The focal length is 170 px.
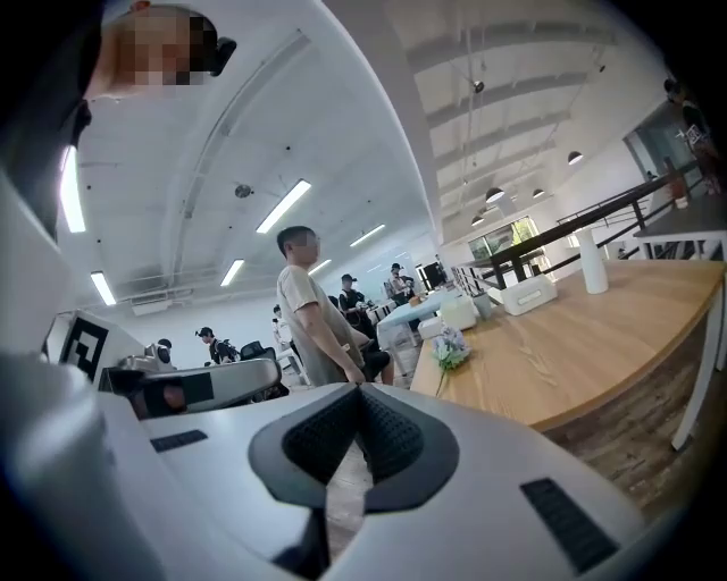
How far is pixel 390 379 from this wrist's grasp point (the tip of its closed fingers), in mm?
1752

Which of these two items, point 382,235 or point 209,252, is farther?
point 382,235

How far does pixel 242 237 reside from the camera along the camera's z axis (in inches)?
141.53

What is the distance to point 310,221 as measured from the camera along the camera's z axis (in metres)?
4.47

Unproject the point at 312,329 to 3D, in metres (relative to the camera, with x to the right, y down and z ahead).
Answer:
(-0.207, 0.141, 0.739)

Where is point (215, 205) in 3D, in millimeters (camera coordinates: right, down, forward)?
(-2580, -1646, 2321)

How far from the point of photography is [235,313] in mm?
4390

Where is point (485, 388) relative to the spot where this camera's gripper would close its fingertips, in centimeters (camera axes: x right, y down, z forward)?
(31.8, 17.2, 23.5)

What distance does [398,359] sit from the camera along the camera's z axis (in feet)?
6.95

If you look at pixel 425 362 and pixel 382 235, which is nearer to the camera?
pixel 425 362

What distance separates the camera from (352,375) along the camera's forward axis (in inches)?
29.55

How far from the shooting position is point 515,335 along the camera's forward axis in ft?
1.58

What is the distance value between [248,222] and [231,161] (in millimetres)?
1626

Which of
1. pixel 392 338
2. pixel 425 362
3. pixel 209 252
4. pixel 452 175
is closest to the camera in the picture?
pixel 425 362

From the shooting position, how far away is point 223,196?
2.26 meters

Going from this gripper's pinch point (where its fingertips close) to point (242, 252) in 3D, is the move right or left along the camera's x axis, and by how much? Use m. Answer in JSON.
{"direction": "left", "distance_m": 3.216}

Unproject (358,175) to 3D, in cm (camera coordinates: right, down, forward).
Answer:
(-3.2, -276.5, 339.9)

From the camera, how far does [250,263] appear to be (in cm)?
485.9

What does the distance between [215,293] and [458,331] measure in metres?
5.55

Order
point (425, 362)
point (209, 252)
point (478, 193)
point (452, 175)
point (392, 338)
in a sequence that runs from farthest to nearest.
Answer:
point (478, 193)
point (452, 175)
point (209, 252)
point (392, 338)
point (425, 362)

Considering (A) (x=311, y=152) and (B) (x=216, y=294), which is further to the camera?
(B) (x=216, y=294)

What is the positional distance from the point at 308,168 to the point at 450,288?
3158mm

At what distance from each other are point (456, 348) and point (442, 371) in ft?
0.29

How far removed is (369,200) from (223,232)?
390.5 cm

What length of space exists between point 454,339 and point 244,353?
2.27 meters

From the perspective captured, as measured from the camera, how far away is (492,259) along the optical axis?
97.0 centimetres

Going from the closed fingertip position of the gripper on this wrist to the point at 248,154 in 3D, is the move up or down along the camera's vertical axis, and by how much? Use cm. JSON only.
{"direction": "up", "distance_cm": 214.7}
